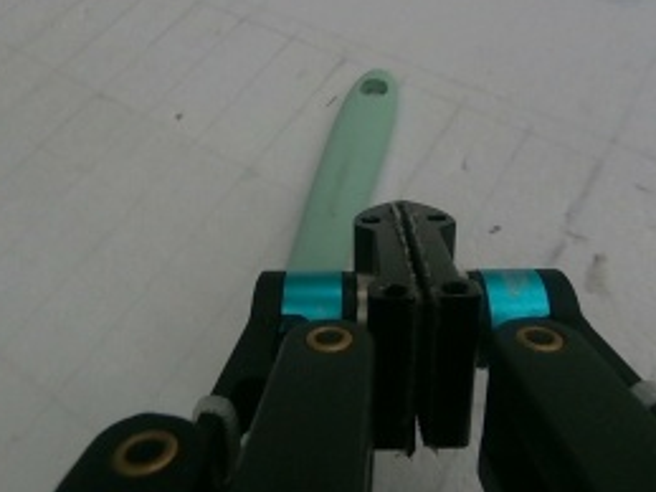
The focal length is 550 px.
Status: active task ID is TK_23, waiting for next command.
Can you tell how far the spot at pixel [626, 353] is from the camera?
11.6 cm
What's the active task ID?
TK_23
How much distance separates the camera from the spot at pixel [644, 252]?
12.7 cm
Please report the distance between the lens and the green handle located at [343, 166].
14.5 cm
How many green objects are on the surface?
There is one green object on the surface.
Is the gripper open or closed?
It's closed.
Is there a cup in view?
No, there isn't.
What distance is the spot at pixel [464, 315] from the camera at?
7.5 cm
